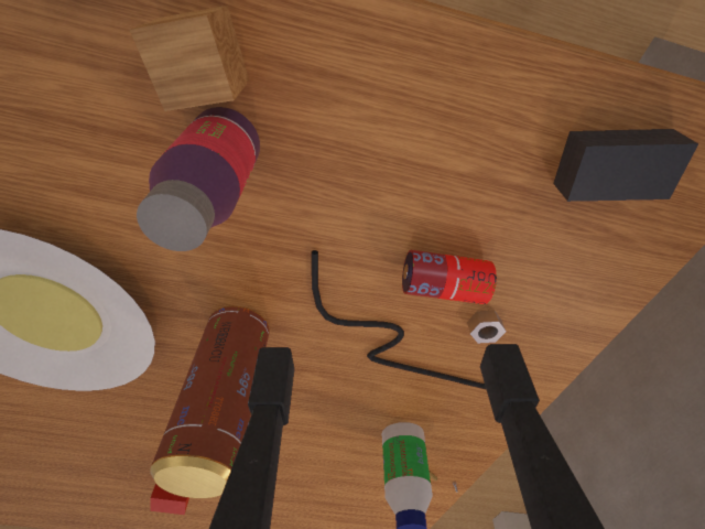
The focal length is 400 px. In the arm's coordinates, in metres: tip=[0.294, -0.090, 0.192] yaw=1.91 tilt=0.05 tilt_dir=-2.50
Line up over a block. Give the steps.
Block: at (192, 57)
Spot straight below the gripper: (372, 149)
Error right in the image ~ -0.087 m
Error up in the image ~ 0.061 m
Image right, in the arm's axes = (cos(yaw), sin(yaw)) = (cos(1.91), sin(1.91)) = (-0.333, 0.943)
Image up, in the arm's axes = (-sin(yaw), cos(yaw)) = (-0.943, -0.333)
Move = error right * image right + error up * image up = -0.087 * (-0.333, 0.943) + 0.061 * (-0.943, -0.333) = (-0.029, -0.102) m
New position = tip + move = (0.294, -0.090) + (-0.029, -0.102) = (0.265, -0.192) m
Length of the move = sqrt((-0.029)**2 + (-0.102)**2) = 0.106 m
Already lined up (within 0.02 m)? 0.106 >= 0.02, so no
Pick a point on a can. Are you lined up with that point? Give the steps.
Can: at (212, 407)
Spot straight below the gripper: (372, 149)
Error right in the image ~ -0.107 m
Error up in the image ~ -0.134 m
Image right, in the arm's axes = (cos(yaw), sin(yaw)) = (cos(1.91), sin(1.91)) = (-0.333, 0.943)
Image up, in the arm's axes = (-sin(yaw), cos(yaw)) = (-0.943, -0.333)
Move = error right * image right + error up * image up = -0.107 * (-0.333, 0.943) + (-0.134) * (-0.943, -0.333) = (0.162, -0.056) m
New position = tip + move = (0.294, -0.090) + (0.162, -0.056) = (0.456, -0.146) m
Length of the move = sqrt(0.162**2 + (-0.056)**2) = 0.171 m
Lined up (within 0.02 m)? 0.171 >= 0.02, so no
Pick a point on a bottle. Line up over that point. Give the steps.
Bottle: at (198, 179)
Spot straight below the gripper: (372, 149)
Error right in the image ~ -0.082 m
Error up in the image ~ 0.019 m (as if seen from straight overhead; perspective puts the point's pixel below the landing spot)
Image right, in the arm's axes = (cos(yaw), sin(yaw)) = (cos(1.91), sin(1.91)) = (-0.333, 0.943)
Image up, in the arm's axes = (-sin(yaw), cos(yaw)) = (-0.943, -0.333)
Move = error right * image right + error up * image up = -0.082 * (-0.333, 0.943) + 0.019 * (-0.943, -0.333) = (0.009, -0.084) m
New position = tip + move = (0.294, -0.090) + (0.009, -0.084) = (0.303, -0.174) m
Length of the move = sqrt(0.009**2 + (-0.084)**2) = 0.084 m
Already lined up (within 0.02 m)? 0.084 >= 0.02, so no
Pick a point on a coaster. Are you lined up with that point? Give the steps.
Coaster: at (47, 313)
Spot straight below the gripper: (372, 149)
Error right in the image ~ -0.271 m
Error up in the image ~ -0.137 m
Image right, in the arm's axes = (cos(yaw), sin(yaw)) = (cos(1.91), sin(1.91)) = (-0.333, 0.943)
Image up, in the arm's axes = (-sin(yaw), cos(yaw)) = (-0.943, -0.333)
Move = error right * image right + error up * image up = -0.271 * (-0.333, 0.943) + (-0.137) * (-0.943, -0.333) = (0.219, -0.210) m
New position = tip + move = (0.294, -0.090) + (0.219, -0.210) = (0.513, -0.300) m
Length of the move = sqrt(0.219**2 + (-0.210)**2) = 0.303 m
Lined up (within 0.02 m)? 0.303 >= 0.02, so no
